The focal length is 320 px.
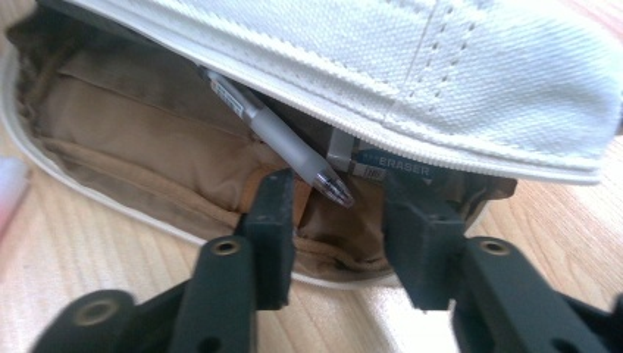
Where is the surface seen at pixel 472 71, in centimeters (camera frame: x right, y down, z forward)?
(3.5, -2.3, 7.0)

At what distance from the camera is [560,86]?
2.69 inches

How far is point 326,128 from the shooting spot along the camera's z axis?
14.4cm

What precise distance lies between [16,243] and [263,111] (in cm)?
11.7

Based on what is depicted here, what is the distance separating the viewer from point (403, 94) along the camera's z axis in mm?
74

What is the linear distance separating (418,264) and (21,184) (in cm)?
16.6

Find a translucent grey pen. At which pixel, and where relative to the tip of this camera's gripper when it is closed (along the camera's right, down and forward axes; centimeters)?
(284, 136), offset (-2.0, -2.3, 1.9)

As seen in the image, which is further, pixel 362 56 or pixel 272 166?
pixel 272 166

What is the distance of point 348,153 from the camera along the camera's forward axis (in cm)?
12.9

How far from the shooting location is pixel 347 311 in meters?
0.122

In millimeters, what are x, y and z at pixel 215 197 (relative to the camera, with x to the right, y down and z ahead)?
(-40, 9, 135)

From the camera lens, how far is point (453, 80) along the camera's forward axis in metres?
0.071

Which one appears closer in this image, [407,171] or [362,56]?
[362,56]

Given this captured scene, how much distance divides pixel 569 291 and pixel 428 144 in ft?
0.339

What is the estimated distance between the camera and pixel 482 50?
2.68 inches

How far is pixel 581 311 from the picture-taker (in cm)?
6.1

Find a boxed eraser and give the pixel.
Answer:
(382, 166)

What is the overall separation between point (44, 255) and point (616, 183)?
253 millimetres

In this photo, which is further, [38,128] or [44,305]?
[38,128]
